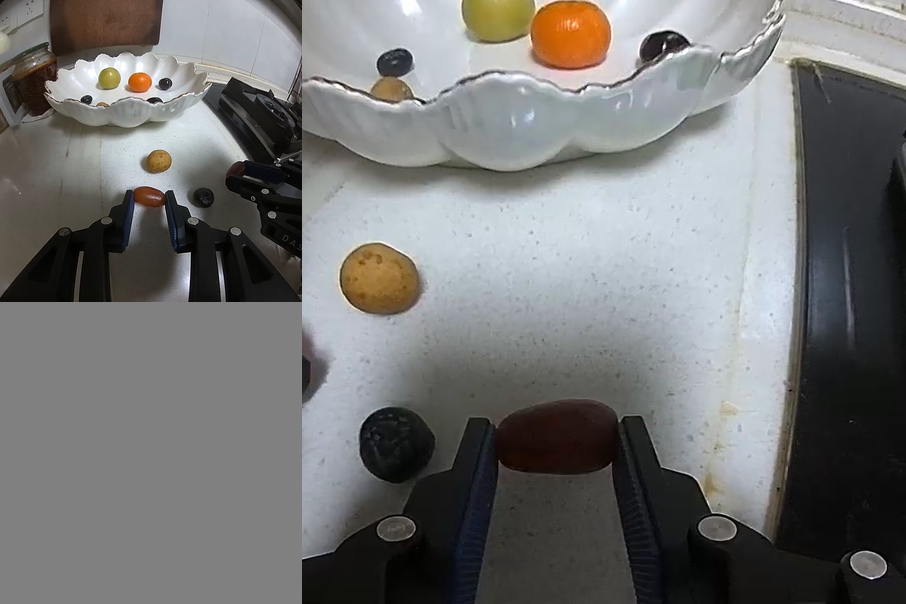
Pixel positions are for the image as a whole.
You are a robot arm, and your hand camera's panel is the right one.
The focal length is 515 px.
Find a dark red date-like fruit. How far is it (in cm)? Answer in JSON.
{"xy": [558, 434], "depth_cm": 11.8}
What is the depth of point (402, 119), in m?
0.160
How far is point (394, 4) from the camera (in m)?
0.306
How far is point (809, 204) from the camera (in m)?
0.200
